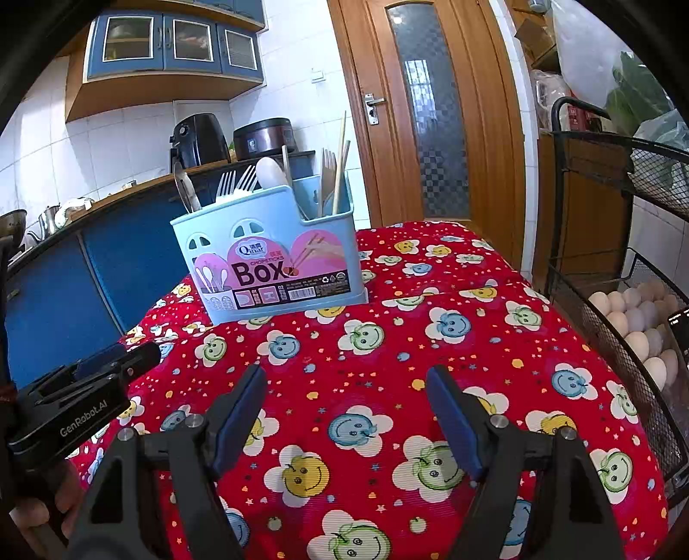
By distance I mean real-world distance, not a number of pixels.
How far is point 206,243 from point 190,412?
0.160m

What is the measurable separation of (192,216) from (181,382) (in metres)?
0.163

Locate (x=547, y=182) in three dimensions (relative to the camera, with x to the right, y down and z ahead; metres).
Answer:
(0.855, -0.496, 0.790)

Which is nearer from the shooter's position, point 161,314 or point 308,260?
point 308,260

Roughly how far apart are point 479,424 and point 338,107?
4.971 feet

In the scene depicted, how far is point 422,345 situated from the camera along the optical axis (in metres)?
0.200

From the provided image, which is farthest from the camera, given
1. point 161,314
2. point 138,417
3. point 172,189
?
point 172,189

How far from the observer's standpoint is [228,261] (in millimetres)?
240

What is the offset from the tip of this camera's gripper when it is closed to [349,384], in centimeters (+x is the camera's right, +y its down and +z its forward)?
(0.1, 2.4, 5.3)

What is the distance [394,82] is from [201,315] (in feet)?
4.472

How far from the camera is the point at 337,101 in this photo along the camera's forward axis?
1.123 m

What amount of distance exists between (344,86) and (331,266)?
1.365 metres

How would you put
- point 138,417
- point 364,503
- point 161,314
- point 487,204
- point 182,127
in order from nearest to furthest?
point 364,503
point 138,417
point 161,314
point 182,127
point 487,204

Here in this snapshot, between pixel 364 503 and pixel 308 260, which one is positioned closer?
pixel 364 503

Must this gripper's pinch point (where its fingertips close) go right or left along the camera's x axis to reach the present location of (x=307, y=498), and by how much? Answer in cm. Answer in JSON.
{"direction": "left", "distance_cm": 2.2}

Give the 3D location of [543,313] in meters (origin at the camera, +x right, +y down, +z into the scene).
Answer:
(0.186, 0.014, 0.197)

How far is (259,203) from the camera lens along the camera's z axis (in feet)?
0.701

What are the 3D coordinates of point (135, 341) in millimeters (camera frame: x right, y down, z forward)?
(-303, 60, 288)

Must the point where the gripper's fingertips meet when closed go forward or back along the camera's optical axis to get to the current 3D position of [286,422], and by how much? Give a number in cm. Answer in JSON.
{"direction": "forward", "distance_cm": 3.1}

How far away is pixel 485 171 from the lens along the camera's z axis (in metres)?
1.083

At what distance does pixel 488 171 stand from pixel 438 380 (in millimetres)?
1367

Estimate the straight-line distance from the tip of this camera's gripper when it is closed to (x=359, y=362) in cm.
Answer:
7.1

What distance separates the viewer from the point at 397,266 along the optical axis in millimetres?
351

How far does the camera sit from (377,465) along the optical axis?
12.3cm

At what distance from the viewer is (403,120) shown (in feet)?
3.573

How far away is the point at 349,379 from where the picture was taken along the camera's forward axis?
18.7 cm

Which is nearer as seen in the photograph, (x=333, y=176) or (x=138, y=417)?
(x=138, y=417)
